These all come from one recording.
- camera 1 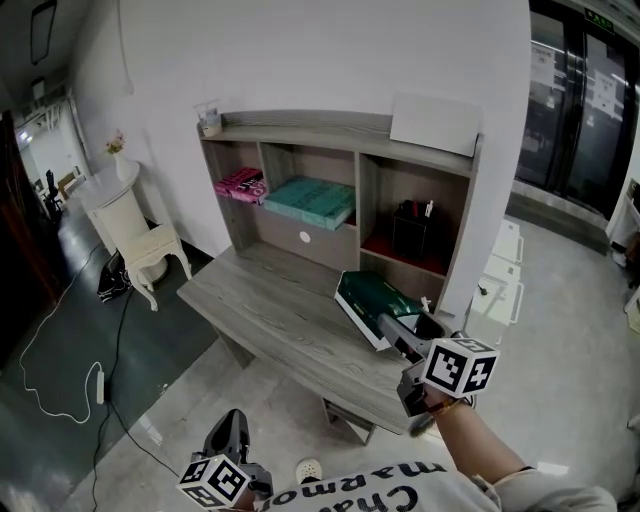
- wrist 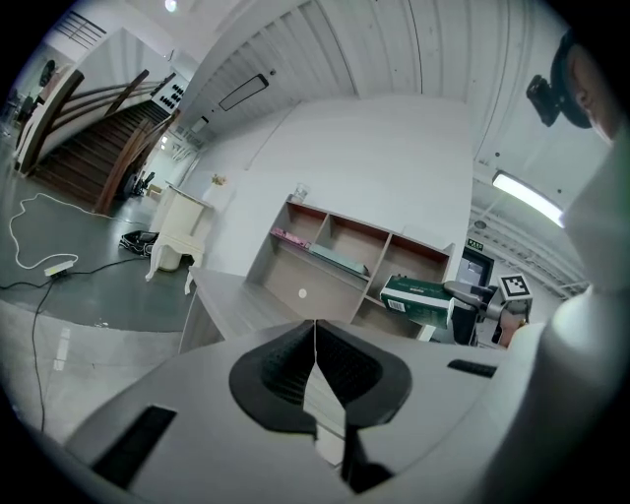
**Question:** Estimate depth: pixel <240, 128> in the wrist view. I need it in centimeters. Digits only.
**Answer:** 226.2

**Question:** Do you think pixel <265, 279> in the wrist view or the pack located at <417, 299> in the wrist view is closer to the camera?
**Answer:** pack located at <417, 299> in the wrist view

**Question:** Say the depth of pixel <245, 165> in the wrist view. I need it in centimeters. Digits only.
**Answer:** 154.6

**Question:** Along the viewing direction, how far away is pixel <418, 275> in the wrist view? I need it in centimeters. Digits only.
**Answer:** 59.0

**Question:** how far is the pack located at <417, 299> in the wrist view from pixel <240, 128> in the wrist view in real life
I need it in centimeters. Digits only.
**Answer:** 359.2

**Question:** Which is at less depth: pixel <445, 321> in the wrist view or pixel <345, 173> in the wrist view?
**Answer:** pixel <445, 321> in the wrist view

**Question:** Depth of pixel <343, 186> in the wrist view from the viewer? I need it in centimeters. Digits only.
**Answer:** 88.5

